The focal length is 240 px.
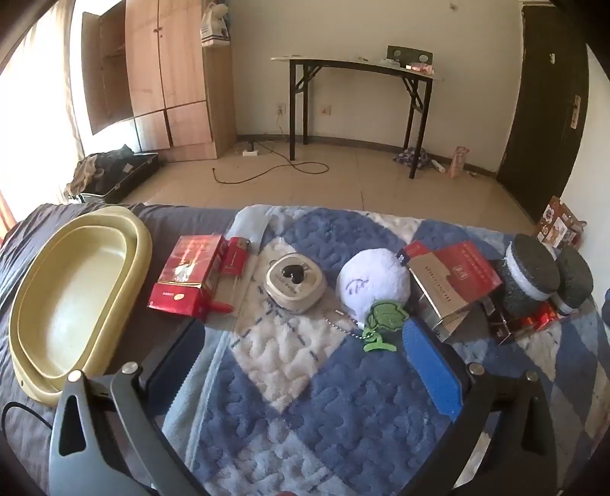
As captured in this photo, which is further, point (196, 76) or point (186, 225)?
point (196, 76)

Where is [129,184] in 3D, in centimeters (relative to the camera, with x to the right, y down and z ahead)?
(-115.5, -44.8, 121.5)

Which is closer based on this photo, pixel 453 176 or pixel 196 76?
pixel 196 76

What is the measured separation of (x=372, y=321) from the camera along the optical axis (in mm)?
161

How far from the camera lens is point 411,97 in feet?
4.339

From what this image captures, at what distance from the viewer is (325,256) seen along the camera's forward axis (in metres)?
0.231

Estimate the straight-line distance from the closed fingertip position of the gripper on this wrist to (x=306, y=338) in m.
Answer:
0.056

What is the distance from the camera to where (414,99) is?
4.193 feet

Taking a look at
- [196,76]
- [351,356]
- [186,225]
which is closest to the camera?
[351,356]

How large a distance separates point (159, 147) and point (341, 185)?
139.2cm

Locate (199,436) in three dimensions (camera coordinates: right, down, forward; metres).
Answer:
(-0.075, 0.133, 0.118)

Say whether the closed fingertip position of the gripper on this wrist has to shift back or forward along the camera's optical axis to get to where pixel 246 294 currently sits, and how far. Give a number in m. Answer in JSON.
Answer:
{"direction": "forward", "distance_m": 0.072}

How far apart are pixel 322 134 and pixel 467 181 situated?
127.1 cm

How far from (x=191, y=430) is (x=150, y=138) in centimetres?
194.5

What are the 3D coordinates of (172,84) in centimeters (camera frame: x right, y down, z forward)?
(-87.7, -112.8, 110.1)

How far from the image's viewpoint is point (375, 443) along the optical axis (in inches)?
4.67

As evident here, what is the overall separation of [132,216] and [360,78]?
180.2 centimetres

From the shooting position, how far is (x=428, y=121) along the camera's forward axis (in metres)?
1.487

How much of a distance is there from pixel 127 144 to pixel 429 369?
2.214m

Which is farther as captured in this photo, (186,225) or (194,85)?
(194,85)

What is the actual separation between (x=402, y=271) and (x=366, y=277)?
26 mm

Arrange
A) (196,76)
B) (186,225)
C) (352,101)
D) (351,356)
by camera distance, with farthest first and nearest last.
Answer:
1. (352,101)
2. (196,76)
3. (186,225)
4. (351,356)

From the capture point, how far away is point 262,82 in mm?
1462

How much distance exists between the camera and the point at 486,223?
45.01 inches

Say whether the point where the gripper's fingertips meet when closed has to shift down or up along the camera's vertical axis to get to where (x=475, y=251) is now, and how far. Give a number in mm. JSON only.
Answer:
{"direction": "up", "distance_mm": 35}

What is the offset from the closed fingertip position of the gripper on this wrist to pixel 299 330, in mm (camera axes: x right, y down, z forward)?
(-2, 27, 50)

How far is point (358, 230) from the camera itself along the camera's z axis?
25.4cm
